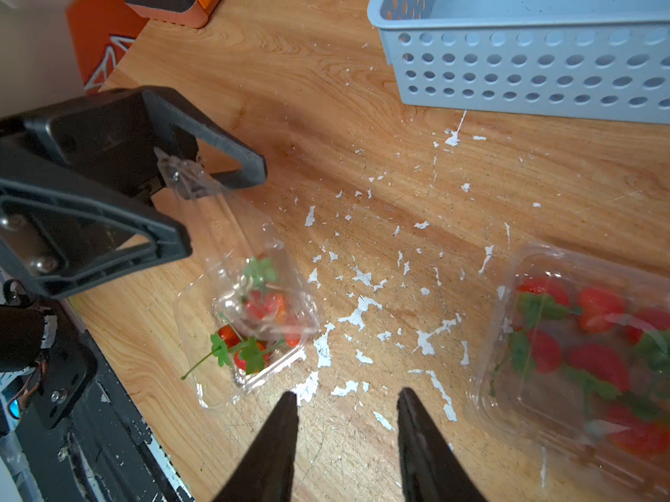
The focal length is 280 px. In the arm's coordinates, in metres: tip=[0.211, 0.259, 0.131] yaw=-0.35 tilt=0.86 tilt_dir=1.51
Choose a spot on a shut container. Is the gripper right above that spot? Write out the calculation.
Shut container: at (599, 369)
Where the gripper would land: (403, 381)
Gap right in the image ≈ 0.118 m
Gap up in the image ≈ 0.010 m
Image right, in the arm's axes = (cos(yaw), sin(yaw)) = (cos(-0.35), sin(-0.35)) = (0.939, -0.343)
Image up, in the arm's axes = (-sin(yaw), cos(yaw)) = (0.343, 0.939)
Move = gap right × image right + gap up × image up = 0.118 × (0.939, -0.343) + 0.010 × (0.343, 0.939) = (0.114, -0.031) m
New position = tip + move = (0.211, 0.259) + (0.114, -0.031) = (0.325, 0.228) m
Distance to move = √(0.114² + (-0.031)²) = 0.118 m
Lined up (within 0.02 m)? 0.118 ≥ 0.02, so no
